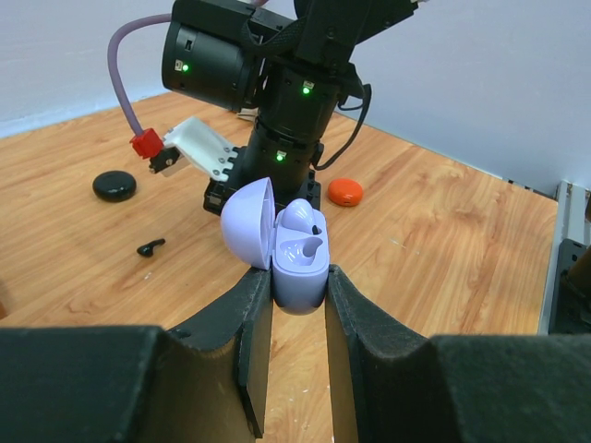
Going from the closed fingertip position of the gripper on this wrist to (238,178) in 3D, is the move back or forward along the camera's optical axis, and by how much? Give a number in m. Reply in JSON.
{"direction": "forward", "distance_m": 0.160}

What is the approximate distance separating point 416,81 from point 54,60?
0.631 metres

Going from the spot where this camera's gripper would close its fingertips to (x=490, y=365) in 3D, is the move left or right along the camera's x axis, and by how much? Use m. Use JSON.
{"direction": "right", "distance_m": 0.018}

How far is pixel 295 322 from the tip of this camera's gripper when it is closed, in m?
0.208

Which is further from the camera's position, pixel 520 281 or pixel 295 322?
pixel 520 281

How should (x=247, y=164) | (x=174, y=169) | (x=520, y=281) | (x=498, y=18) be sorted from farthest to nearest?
(x=498, y=18) → (x=520, y=281) → (x=174, y=169) → (x=247, y=164)

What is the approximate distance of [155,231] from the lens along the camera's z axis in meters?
0.410

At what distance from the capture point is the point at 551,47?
1.890ft

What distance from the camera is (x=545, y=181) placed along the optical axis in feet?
2.210

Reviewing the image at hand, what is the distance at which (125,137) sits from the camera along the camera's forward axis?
21.96 inches

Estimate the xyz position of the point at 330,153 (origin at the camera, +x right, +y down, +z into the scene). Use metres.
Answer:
(0.049, -0.120, 0.610)

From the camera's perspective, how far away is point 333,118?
0.721 m

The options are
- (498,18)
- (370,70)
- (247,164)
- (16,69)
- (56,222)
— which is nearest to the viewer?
(247,164)

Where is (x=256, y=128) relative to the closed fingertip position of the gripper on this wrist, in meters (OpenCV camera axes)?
(-0.035, -0.095, 0.139)

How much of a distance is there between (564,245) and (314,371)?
15.94 inches

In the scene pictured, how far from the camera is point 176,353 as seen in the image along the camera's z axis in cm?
4.1

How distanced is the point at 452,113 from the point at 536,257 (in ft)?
1.155

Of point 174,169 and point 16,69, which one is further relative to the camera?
point 16,69

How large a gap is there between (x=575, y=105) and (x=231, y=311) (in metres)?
0.728

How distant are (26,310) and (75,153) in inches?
10.70

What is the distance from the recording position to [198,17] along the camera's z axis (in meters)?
0.232

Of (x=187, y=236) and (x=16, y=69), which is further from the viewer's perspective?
(x=16, y=69)

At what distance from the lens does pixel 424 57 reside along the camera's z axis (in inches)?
27.09

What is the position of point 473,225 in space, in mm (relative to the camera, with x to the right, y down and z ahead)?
(244, 1, 508)

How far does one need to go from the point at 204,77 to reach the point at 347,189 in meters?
0.287

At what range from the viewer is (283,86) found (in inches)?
10.07

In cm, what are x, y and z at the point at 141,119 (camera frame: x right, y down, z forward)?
(-27.0, -17.9, 60.8)
